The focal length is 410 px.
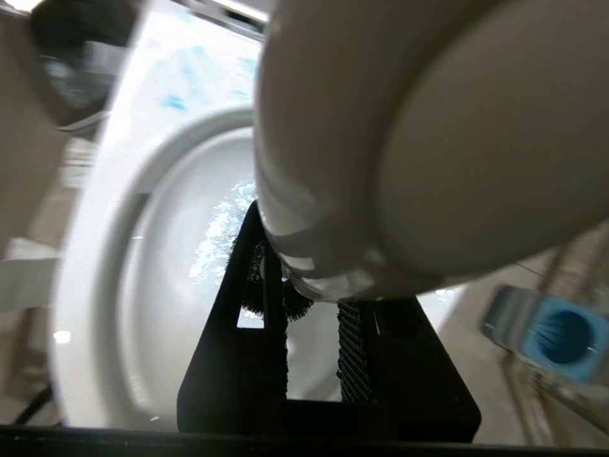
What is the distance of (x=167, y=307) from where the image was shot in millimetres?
500

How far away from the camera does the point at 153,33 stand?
385mm

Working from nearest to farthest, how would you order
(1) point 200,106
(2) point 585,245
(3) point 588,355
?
(1) point 200,106, (3) point 588,355, (2) point 585,245

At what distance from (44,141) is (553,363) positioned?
3.045 feet

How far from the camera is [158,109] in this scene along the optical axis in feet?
1.261

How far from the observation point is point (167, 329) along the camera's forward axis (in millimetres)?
494

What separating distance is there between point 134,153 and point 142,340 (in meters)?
0.218

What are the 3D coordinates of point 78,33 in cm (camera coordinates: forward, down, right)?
(58.1, -29.6, -34.2)

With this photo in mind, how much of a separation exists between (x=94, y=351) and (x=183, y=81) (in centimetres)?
27.9

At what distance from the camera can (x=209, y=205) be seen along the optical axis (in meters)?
0.512

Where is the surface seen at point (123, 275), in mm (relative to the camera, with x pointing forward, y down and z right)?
(440, 53, -205)

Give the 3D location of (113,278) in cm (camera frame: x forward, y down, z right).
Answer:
(41.4, 5.4, -20.4)

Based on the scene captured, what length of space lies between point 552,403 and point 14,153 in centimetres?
101.4

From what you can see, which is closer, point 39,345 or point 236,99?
point 236,99

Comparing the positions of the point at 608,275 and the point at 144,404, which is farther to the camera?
the point at 608,275

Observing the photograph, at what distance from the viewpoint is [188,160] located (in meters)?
0.462

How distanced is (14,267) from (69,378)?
0.411m

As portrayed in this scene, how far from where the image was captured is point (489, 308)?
0.767 metres

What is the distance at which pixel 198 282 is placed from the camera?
52.5 centimetres

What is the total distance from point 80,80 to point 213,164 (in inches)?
10.55

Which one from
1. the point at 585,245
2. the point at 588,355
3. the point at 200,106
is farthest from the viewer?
the point at 585,245

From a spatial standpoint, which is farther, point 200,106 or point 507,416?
point 507,416

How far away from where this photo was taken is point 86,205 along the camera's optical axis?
38.2 centimetres
